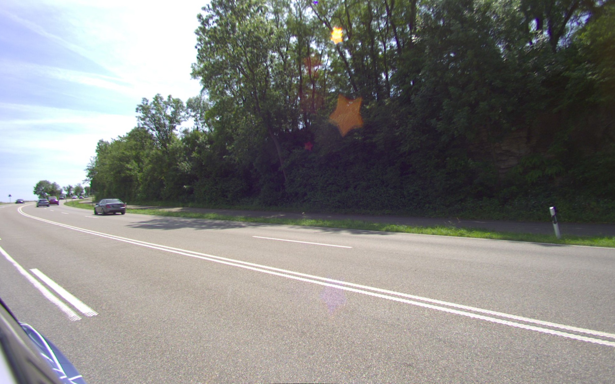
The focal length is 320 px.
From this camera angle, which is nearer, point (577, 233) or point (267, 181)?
point (577, 233)

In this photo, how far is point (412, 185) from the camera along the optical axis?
2018 cm

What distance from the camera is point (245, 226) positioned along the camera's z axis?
51.6ft

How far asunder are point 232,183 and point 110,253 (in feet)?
83.5

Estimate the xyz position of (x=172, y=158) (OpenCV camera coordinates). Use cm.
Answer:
(-1730, -413, 4246)

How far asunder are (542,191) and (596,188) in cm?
211

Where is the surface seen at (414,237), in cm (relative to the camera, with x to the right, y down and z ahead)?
(369, 149, 1050)

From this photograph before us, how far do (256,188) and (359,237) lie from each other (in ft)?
83.1

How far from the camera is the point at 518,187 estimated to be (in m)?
17.1

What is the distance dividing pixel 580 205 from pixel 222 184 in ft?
96.9

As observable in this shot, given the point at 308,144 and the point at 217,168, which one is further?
the point at 217,168

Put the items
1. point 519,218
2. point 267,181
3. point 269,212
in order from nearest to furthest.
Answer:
1. point 519,218
2. point 269,212
3. point 267,181

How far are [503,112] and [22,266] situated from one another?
18.6 metres

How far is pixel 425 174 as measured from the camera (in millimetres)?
19703

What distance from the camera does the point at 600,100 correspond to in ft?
45.2

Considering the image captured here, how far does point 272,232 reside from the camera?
13.0m

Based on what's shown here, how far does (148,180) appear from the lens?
51.2 metres

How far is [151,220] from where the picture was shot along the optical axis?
21826 millimetres

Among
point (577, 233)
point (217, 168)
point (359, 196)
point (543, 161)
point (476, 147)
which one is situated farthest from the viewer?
point (217, 168)

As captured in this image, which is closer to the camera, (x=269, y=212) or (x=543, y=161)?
(x=543, y=161)

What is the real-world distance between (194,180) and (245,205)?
57.6 ft

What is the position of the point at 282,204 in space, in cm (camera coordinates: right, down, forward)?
(-174, 111, 2816)

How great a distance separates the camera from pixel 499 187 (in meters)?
17.8
